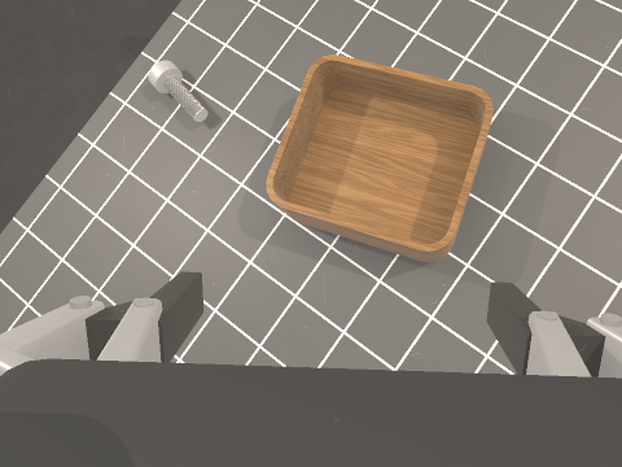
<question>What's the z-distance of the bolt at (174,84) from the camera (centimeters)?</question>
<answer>~52.1 cm</answer>
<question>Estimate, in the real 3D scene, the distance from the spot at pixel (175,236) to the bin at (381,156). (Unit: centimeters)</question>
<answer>~21.4 cm</answer>
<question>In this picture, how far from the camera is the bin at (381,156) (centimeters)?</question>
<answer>~47.4 cm</answer>
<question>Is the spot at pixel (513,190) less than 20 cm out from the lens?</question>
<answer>nope</answer>
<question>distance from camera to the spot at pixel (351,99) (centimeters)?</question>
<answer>~49.4 cm</answer>
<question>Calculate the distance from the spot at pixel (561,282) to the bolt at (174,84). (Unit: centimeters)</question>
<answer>~40.8 cm</answer>
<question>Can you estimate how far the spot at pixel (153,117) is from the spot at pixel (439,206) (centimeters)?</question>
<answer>~30.9 cm</answer>
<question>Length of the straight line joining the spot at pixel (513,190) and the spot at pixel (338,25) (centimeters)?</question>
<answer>~24.1 cm</answer>
